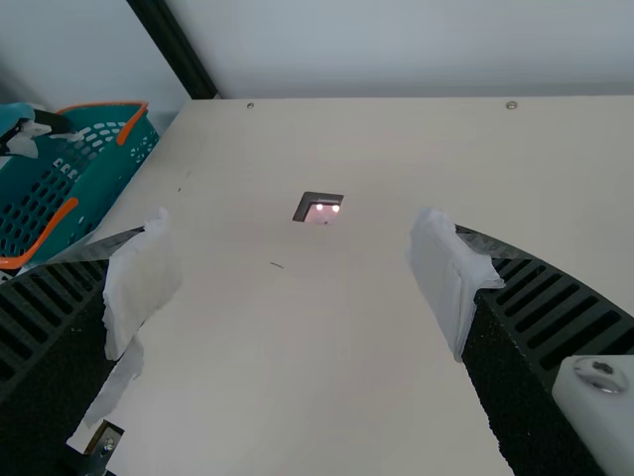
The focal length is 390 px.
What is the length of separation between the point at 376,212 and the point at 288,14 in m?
0.356

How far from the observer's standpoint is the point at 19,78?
1.071 metres

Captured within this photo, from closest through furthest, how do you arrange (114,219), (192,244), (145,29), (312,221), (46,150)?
(312,221)
(192,244)
(114,219)
(145,29)
(46,150)

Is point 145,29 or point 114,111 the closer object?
point 145,29

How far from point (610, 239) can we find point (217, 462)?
0.462 metres

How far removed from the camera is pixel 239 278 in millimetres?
514

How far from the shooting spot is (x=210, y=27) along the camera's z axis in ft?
2.234

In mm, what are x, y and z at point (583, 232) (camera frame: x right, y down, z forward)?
(279, -6, 403)

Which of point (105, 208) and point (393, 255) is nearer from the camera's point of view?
point (393, 255)

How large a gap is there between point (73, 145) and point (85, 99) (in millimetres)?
255

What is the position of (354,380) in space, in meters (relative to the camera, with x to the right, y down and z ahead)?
(0.039, 0.146, 0.400)

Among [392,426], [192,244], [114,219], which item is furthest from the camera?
[114,219]

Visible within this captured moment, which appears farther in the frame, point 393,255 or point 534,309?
point 393,255

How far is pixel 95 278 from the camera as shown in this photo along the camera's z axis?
0.086 meters

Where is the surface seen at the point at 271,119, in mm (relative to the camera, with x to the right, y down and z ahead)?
(-79, -204, 674)

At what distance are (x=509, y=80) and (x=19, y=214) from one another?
0.931 metres

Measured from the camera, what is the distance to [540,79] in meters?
0.541

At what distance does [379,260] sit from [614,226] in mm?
245

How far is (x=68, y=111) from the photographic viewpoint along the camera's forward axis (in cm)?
83.9

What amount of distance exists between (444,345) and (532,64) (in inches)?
16.13

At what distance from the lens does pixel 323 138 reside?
1.984 feet

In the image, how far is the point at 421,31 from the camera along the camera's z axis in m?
0.551

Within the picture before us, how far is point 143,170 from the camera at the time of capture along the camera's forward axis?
71.5 centimetres
